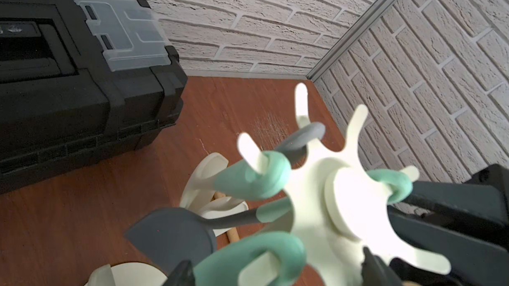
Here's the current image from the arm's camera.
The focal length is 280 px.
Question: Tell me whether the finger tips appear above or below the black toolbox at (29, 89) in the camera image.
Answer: below

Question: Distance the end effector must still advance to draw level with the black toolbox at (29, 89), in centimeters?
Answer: around 19.1 centimeters

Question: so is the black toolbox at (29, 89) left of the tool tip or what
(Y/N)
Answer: Y

